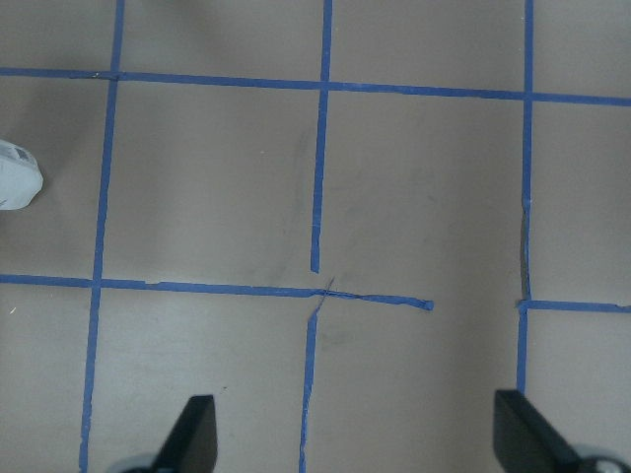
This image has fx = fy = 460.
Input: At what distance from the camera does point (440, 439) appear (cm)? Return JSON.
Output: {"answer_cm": 51}
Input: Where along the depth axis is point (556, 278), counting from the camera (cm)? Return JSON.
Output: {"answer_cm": 52}
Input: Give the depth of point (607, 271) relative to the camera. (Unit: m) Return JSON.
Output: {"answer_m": 0.52}
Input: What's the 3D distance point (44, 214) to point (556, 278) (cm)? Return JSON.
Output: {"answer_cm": 59}
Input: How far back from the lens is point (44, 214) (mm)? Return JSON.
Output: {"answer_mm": 517}
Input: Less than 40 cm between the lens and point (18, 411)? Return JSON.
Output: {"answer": false}
